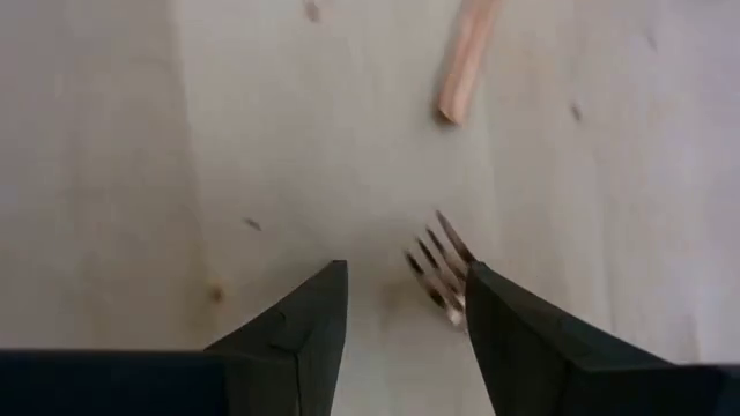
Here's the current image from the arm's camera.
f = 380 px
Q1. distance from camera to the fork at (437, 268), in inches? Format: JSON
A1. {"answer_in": 4.6}

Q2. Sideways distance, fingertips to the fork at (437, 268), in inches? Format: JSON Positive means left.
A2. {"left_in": -0.4}

